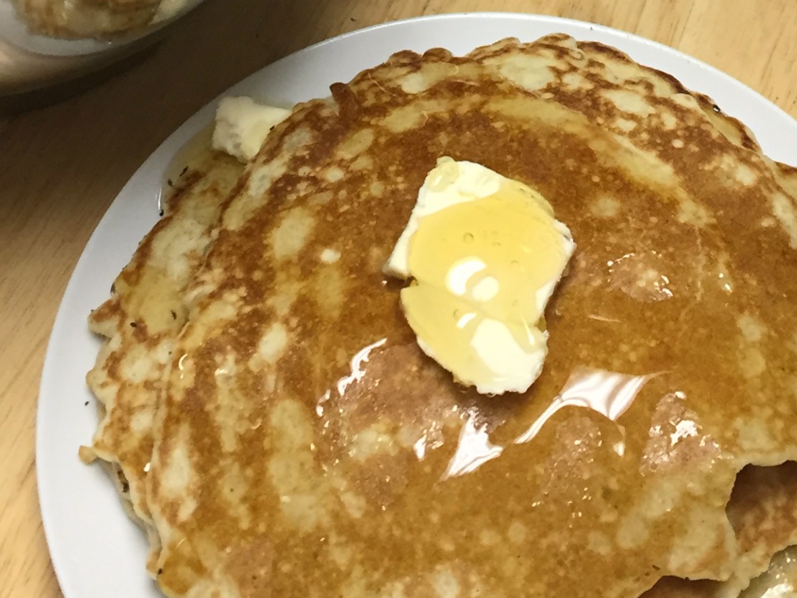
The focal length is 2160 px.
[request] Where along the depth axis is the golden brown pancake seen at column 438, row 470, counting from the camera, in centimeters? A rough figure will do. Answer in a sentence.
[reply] The distance from the camera to the golden brown pancake seen at column 438, row 470 is 49 cm.
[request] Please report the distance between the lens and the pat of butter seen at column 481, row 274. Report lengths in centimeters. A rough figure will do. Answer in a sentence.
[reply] The pat of butter seen at column 481, row 274 appears at a camera distance of 50 cm.
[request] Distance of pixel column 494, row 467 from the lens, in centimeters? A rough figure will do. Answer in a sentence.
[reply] In camera coordinates, pixel column 494, row 467 has a depth of 49 cm.
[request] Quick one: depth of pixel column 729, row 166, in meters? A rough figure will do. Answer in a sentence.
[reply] The distance between the lens and pixel column 729, row 166 is 0.54 m.
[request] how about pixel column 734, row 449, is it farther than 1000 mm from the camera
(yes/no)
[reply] No.
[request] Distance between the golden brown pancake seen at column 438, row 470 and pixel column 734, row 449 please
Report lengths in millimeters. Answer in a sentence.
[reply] The 3D distance between the golden brown pancake seen at column 438, row 470 and pixel column 734, row 449 comes to 67 mm.
